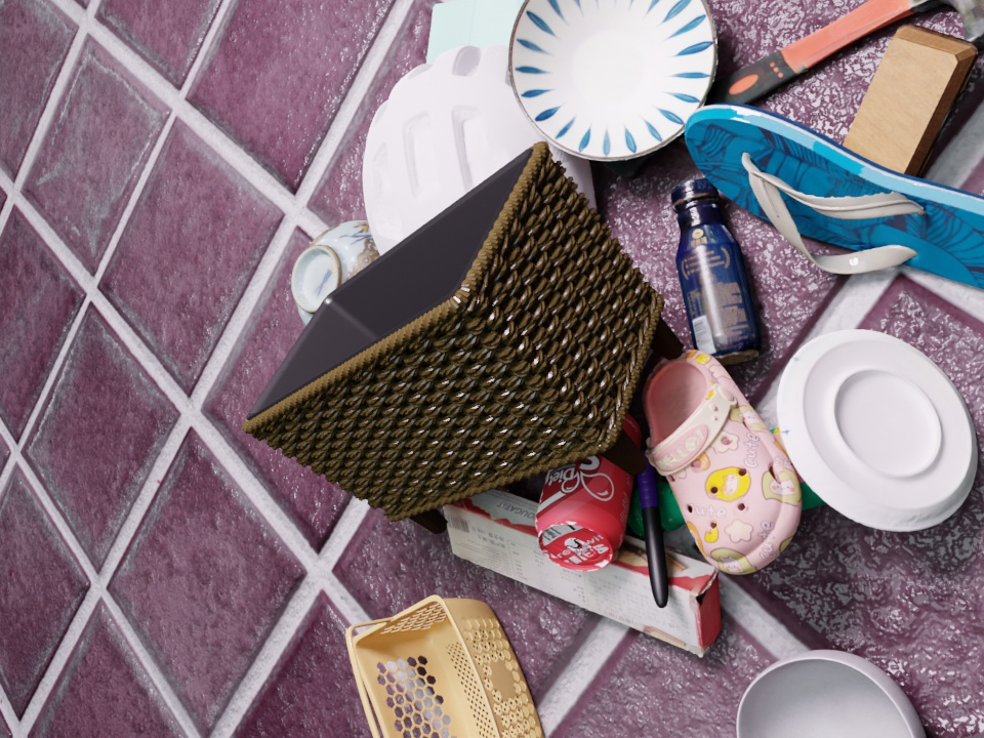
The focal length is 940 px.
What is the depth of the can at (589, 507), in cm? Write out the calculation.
Opposite edges: (588, 457), (587, 571)
Physical size ≈ 9.9 cm
Size in the image = √((588 - 587)² + (571 - 457)²) = 114 px
Distance = focal length × physical size / size in the image = 940 × 9.9 / 114 = 81.6 cm
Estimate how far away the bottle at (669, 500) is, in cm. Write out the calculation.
Opposite edges: (627, 528), (821, 499)
Physical size ≈ 16.0 cm
Size in the image = √((821 - 627)² + (528 - 499)²) = 196 px
Distance = focal length × physical size / size in the image = 940 × 16.0 / 196 = 76.7 cm
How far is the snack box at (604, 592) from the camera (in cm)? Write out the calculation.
Opposite edges: (444, 506), (721, 619)
Physical size ≈ 27.1 cm
Size in the image = √((721 - 444)² + (619 - 506)²) = 299 px
Distance = focal length × physical size / size in the image = 940 × 27.1 / 299 = 85.2 cm
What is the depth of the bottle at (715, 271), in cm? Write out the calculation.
Opposite edges: (691, 178), (732, 364)
Physical size ≈ 16.3 cm
Size in the image = √((732 - 691)² + (364 - 178)²) = 190 px
Distance = focal length × physical size / size in the image = 940 × 16.3 / 190 = 80.6 cm
